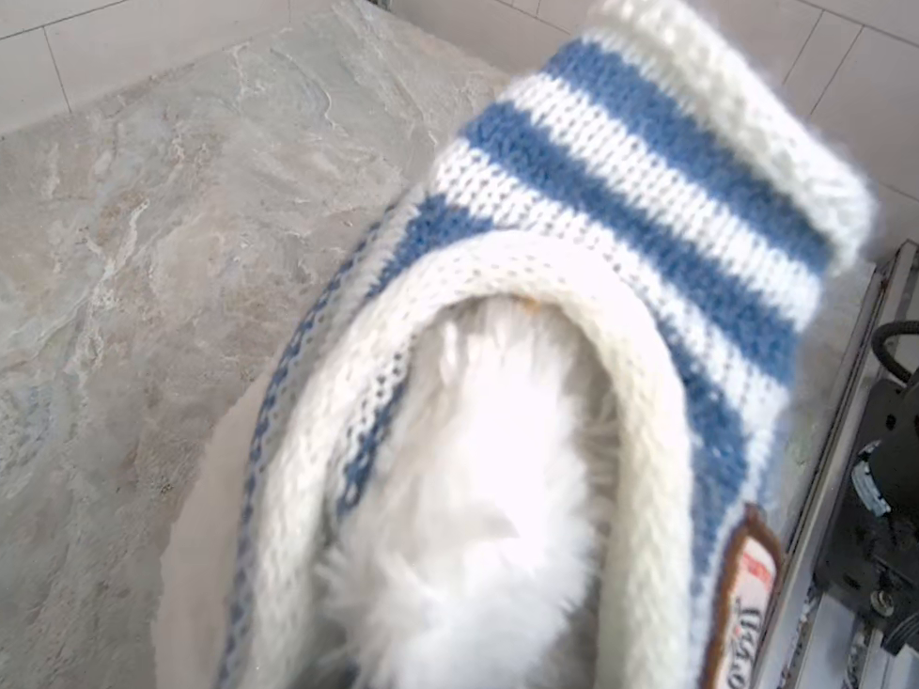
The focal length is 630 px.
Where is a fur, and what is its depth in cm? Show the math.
Location: (503, 620)
Opposite edges: (346, 523), (604, 549)
Apparent size = sqrt((604 - 346)**2 + (549 - 523)**2) = 259 px
True size ~ 3.5 cm
Depth = focal length * true size / apparent size = 630 * 3.5 / 259 = 8.5 cm
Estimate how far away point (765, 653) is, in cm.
37.4
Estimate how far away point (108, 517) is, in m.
0.382
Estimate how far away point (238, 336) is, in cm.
48.2
